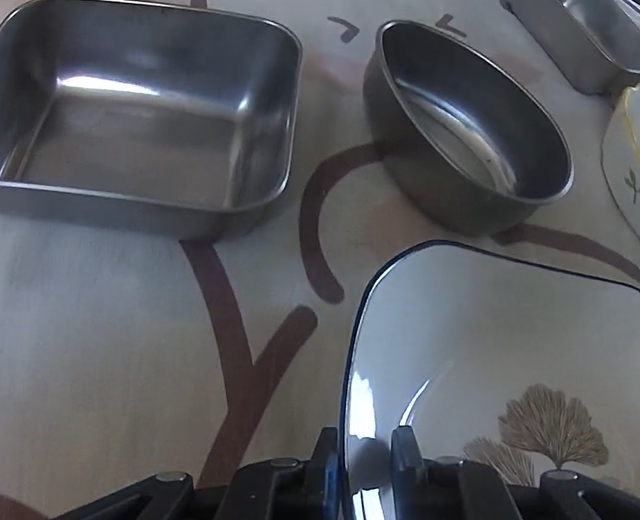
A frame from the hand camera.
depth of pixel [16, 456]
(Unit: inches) Approx. 6.0 in.
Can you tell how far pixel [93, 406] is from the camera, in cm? Approx. 16.9 cm.
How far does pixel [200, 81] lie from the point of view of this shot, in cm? Approx. 23.4 cm.
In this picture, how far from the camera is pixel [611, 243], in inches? Approx. 11.0 in.
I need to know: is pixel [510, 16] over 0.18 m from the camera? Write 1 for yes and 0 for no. 1
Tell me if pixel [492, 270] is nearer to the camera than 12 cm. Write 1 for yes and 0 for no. 0
